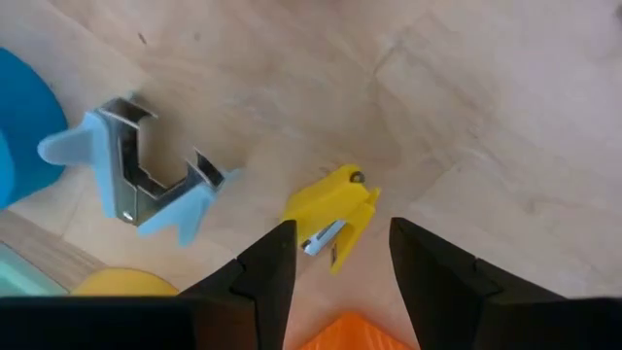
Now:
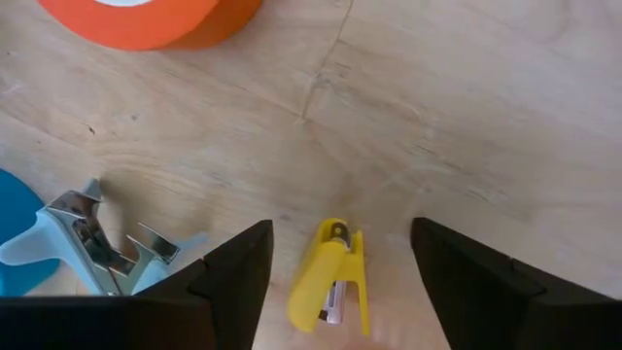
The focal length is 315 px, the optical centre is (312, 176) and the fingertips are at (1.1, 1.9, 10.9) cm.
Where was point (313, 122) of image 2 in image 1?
[379, 85]
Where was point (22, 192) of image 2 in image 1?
[39, 89]
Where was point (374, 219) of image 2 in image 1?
[403, 185]
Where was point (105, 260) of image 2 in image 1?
[135, 176]
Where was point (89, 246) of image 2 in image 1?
[124, 158]
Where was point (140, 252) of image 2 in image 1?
[188, 174]
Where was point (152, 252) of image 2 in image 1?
[202, 176]
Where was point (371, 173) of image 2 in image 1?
[415, 144]
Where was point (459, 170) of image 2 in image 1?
[493, 159]
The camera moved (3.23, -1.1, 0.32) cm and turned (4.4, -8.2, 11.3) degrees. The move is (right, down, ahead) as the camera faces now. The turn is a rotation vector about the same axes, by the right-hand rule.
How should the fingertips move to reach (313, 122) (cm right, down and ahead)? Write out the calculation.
Same point in image 1: (379, 85)
Lens distortion: small
With the camera's turn undone = (379, 85) rotated by (-4.4, 8.2, -11.3) degrees = (408, 92)
Disparity in x = 408 - 313 = 95 px
Pixels from centre = 408 - 312 = 96 px
Depth = (focal length * move right - pixels from centre * move ahead) / disparity = (315 * 3.23 - 96 * 0.32) / 95 = (1017.45 - 30.72) / 95 = 986.73 / 95 = 10.4 cm
Right of the camera = (x - centre x) * depth / focal length = (313 - 312) * 10.4 / 315 = 0.0 cm
Down from the camera = (y - centre y) * depth / focal length = (122 - 176) * 10.4 / 315 = -1.8 cm
Offset = (right, down, depth) - fingertips = (0.0, -1.8, 10.4) - (1.1, 1.9, 10.9) = (-1.1, -3.7, -0.5) cm
Between the fingers? no
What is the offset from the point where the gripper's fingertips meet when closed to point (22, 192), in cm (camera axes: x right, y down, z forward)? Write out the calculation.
Same point in image 1: (39, 89)
Lens distortion: small
With the camera's turn undone = (39, 89) rotated by (-4.4, 8.2, -11.3) degrees = (104, 166)
Disparity in x = 104 - 22 = 82 px
Pixels from centre = 104 - 312 = -208 px
Depth = (focal length * move right - pixels from centre * move ahead) / disparity = (315 * 3.23 - (-208) * 0.32) / 82 = (1017.45 - (-66.56)) / 82 = 1084.01 / 82 = 13.2 cm
Right of the camera ~ -12.3 cm
Down from the camera ~ 0.7 cm
Offset = (right, down, depth) - fingertips = (-12.3, 0.7, 13.2) - (1.1, 1.9, 10.9) = (-13.4, -1.2, 2.3) cm
Between the fingers? no
